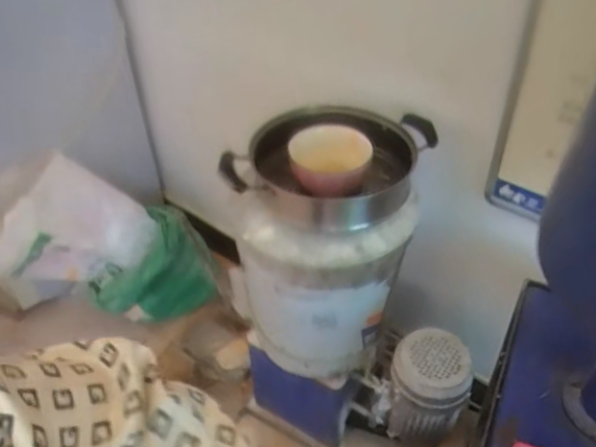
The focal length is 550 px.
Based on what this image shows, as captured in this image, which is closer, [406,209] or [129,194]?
[406,209]

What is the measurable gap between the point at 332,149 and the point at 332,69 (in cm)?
43.3

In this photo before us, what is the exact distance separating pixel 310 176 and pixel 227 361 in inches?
34.68

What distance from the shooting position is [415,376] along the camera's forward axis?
1.19 metres

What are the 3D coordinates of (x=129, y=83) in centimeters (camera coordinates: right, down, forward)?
(-36.6, -30.3, 121.4)

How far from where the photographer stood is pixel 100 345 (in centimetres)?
34.4

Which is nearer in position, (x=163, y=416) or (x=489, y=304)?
(x=163, y=416)

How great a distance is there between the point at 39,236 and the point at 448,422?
1198 millimetres

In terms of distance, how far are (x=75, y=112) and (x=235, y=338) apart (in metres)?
0.78

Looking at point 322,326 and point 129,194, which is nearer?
point 322,326

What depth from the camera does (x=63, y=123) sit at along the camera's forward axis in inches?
54.95

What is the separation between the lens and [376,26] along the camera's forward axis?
1272 millimetres

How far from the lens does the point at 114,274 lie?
6.113ft

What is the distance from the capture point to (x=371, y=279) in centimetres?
100.6

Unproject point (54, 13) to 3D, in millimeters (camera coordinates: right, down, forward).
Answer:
(-444, -382, 1027)

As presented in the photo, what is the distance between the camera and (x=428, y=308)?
4.506ft

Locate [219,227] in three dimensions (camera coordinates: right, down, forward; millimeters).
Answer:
(-263, 15, 1865)

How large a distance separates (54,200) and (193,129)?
1.422 feet

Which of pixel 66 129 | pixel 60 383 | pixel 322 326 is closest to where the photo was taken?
pixel 60 383

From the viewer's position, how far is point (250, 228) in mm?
1000

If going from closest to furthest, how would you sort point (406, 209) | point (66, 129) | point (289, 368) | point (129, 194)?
point (406, 209)
point (289, 368)
point (66, 129)
point (129, 194)

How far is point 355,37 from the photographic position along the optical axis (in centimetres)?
128.4

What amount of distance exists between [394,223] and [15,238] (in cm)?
113.8
